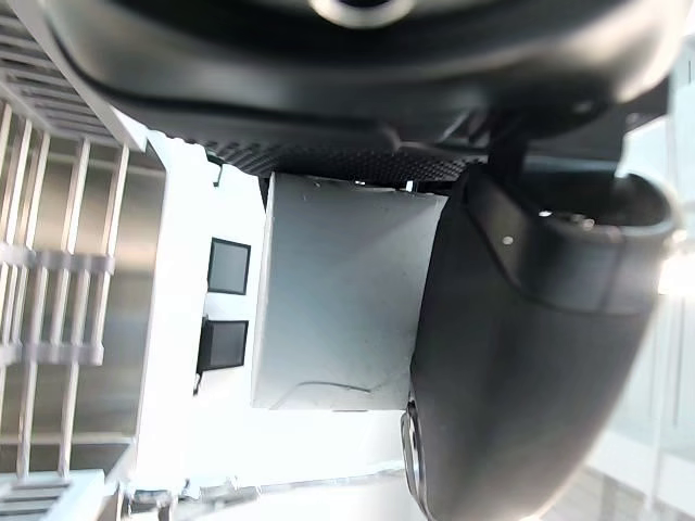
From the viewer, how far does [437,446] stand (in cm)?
6.6

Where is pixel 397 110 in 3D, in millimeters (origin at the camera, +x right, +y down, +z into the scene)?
(4, -23, 44)

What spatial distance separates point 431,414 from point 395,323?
0.022 meters

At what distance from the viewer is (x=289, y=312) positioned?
0.077m

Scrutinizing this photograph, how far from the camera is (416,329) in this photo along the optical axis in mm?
79

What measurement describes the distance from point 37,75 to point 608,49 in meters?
0.294

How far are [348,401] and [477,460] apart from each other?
3.4cm

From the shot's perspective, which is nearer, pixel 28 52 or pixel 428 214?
pixel 428 214

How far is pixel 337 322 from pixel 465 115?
0.169 ft

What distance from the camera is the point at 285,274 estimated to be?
0.251 feet

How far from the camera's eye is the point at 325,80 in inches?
1.60

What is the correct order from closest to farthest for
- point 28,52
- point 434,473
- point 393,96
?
point 393,96 < point 434,473 < point 28,52

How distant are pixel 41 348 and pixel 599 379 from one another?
16.50 inches

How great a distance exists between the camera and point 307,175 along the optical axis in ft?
0.266

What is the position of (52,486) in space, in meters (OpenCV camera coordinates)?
(-0.285, 0.190, 0.282)

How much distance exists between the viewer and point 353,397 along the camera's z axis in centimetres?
8.2

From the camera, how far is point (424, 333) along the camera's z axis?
73mm

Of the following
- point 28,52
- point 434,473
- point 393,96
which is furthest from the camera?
point 28,52

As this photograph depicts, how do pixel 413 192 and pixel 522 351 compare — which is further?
pixel 413 192

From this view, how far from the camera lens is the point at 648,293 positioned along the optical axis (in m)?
0.043

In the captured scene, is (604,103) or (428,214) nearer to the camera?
(604,103)

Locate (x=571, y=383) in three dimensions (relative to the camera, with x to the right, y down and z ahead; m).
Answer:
(0.031, 0.016, 0.049)

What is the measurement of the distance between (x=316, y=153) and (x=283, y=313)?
37mm
